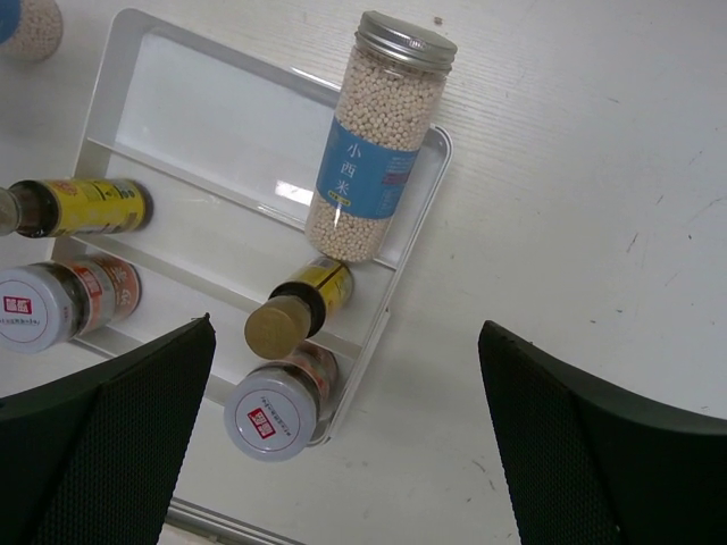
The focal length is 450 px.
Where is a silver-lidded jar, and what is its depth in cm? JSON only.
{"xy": [400, 63], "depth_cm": 23.8}
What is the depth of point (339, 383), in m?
0.383
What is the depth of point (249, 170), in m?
0.365
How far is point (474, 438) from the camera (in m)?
0.393
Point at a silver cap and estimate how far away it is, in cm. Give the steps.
Location: (420, 48)
Edge pixels: (359, 26), (453, 60)
Apparent span = √((453 − 359)² + (60 − 26)²) = 100 px
True span ≈ 5.4 cm
Distance = focal length × true span ÷ apparent span = 450 × 5.4 ÷ 100 = 24.3 cm
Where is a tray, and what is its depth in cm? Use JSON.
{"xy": [218, 130], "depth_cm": 36.1}
